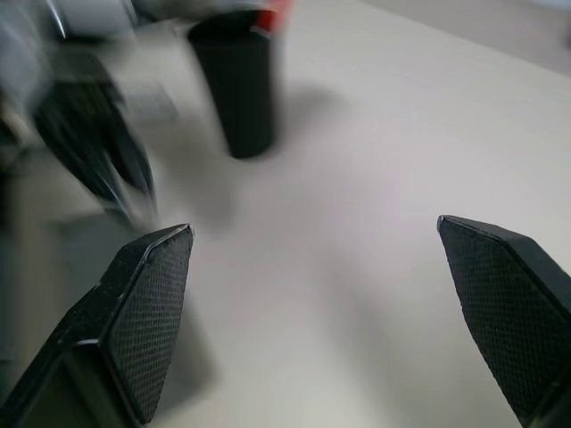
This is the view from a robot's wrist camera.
Point (161, 350) has a depth from the camera of 7.5 cm.
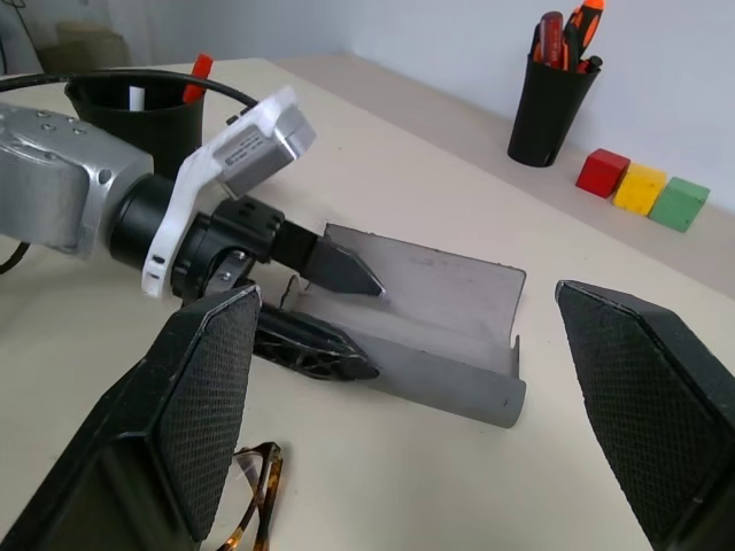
Point (63, 162) has a depth from the camera of 19.7 cm.
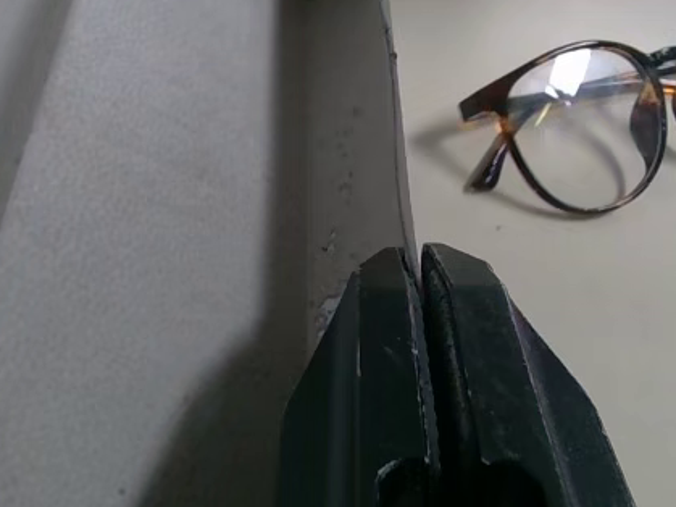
The case located at (81, 239) has a depth from the camera of 9.1 cm.
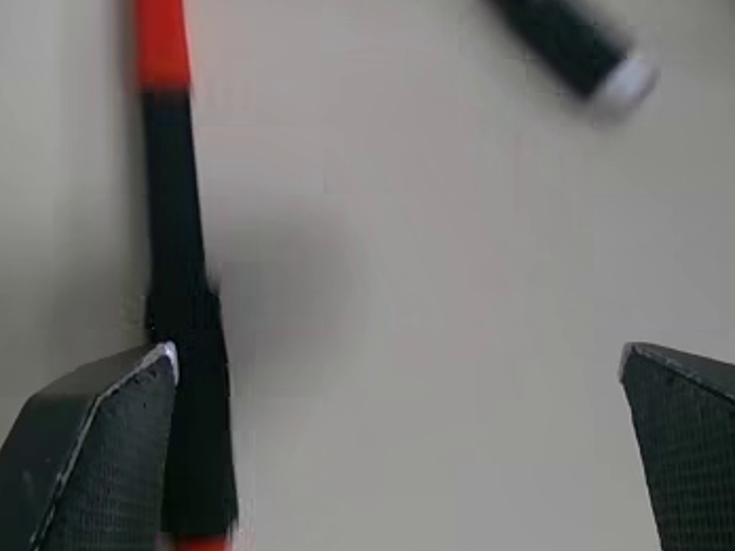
The red cap located at (161, 17) has a depth from the camera of 15.4 cm.
